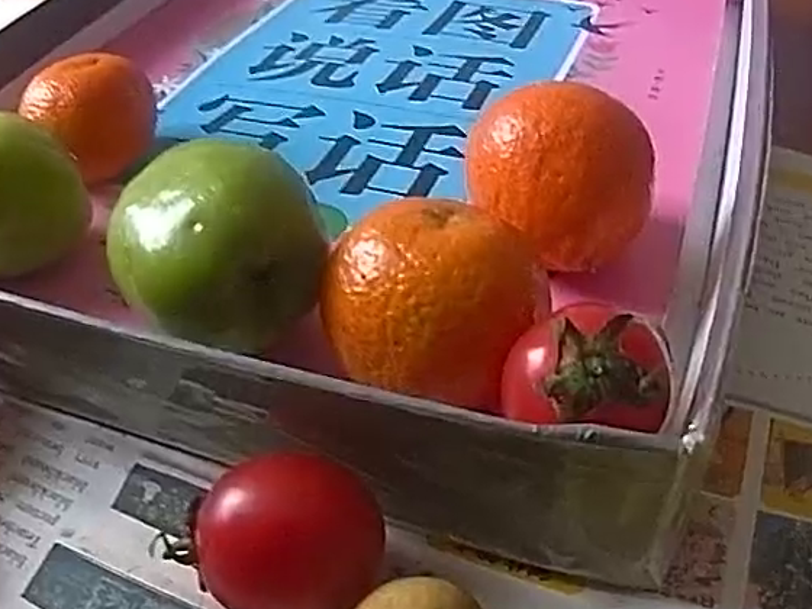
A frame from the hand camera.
Starting from the centre of the picture, which direction leads away from the red tomato seen at (596, 360), left or right?
left
If the camera pans left, does the red tomato seen at (596, 360) leave the frame earlier or later than whatever is at the centre right now?
earlier
The shallow grey tray seen at (589, 505) would fall on which page of a book spread, left or right, if the image is printed as-is?
right
